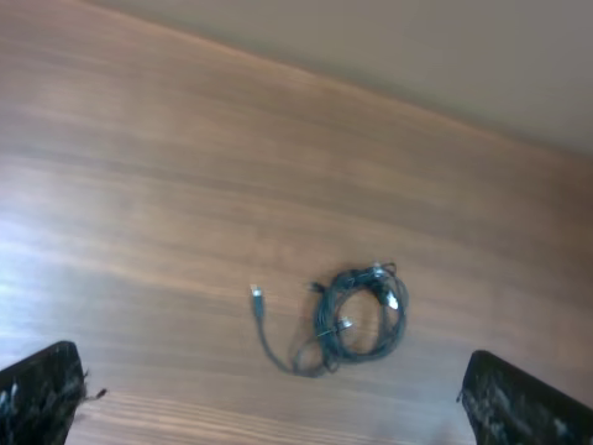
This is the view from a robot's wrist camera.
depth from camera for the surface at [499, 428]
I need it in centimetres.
About 8.4cm.
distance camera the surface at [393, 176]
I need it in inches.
About 24.5in.
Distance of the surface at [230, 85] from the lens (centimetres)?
About 58.5cm.
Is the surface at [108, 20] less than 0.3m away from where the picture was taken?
No.
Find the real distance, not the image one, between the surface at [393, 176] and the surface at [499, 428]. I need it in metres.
About 0.561m.
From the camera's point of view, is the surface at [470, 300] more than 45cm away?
Yes.
